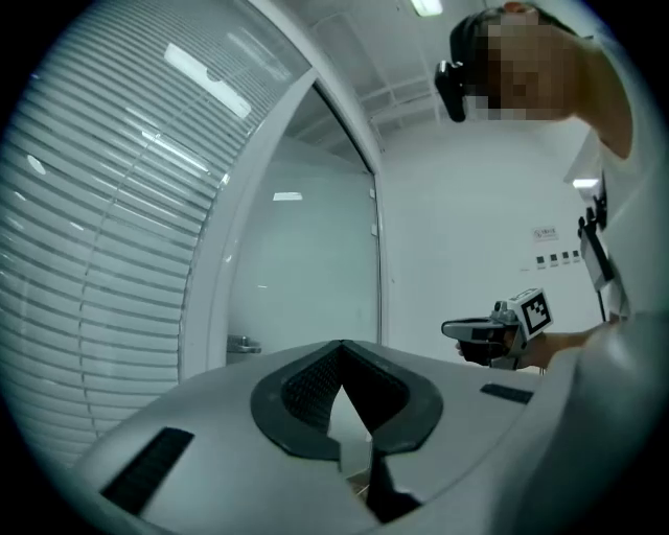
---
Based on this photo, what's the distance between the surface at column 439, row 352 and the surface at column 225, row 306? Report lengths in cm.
117.3 cm.
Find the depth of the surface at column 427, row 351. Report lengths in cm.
89.2 cm.
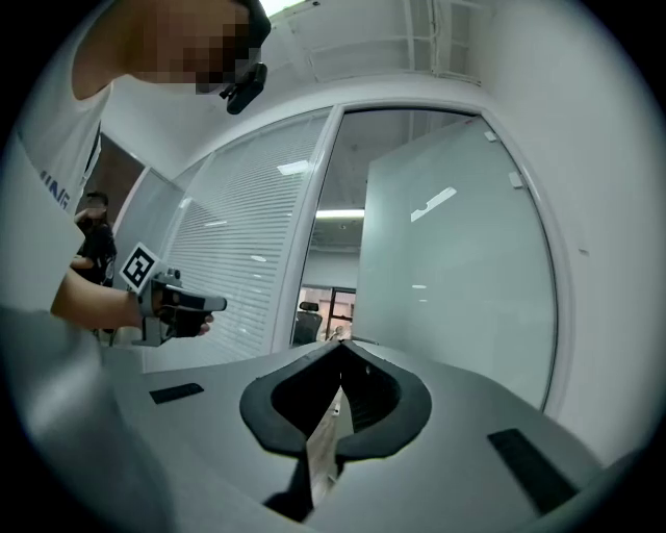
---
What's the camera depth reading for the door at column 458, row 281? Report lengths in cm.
36.4 cm.
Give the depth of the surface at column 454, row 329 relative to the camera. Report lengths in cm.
33.4 cm.
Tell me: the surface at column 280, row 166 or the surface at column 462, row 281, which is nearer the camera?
The surface at column 462, row 281.
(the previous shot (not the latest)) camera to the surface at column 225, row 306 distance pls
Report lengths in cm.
21.2 cm.
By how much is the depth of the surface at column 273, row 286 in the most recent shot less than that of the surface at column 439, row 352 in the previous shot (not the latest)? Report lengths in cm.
39.5 cm.
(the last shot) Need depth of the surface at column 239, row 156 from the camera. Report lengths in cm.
80.1 cm.
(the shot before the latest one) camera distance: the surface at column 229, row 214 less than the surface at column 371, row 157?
Yes.
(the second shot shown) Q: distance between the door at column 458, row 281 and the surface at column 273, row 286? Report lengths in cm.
53.3 cm.
